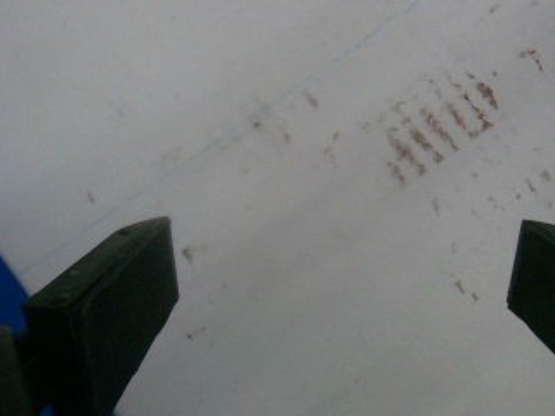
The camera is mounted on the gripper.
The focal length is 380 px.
**Which has more distance from the camera: the spot at pixel (111, 368) or the spot at pixel (378, 234)?**
the spot at pixel (378, 234)

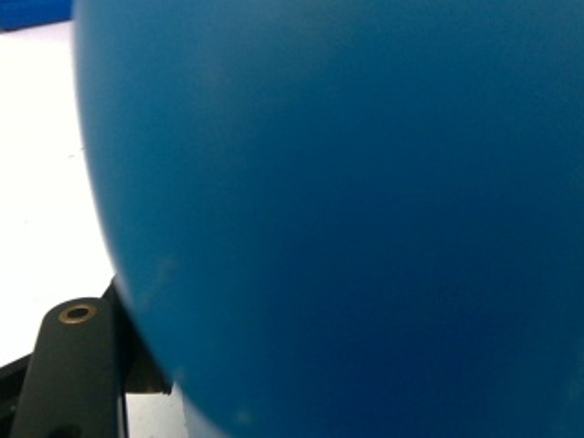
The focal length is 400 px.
**Which has more distance from the camera: the spot at pixel (20, 179) or the spot at pixel (75, 292)?**
the spot at pixel (20, 179)

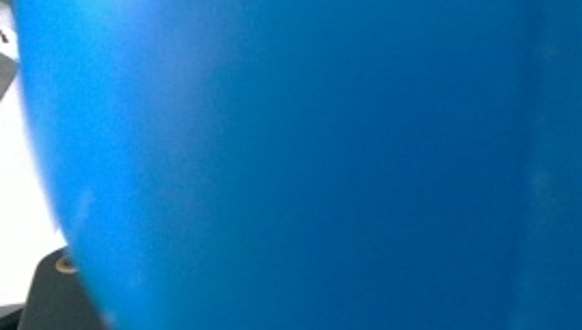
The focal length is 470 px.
**Which has more distance from the camera: the spot at pixel (3, 149) or the spot at pixel (57, 326)?**
the spot at pixel (3, 149)

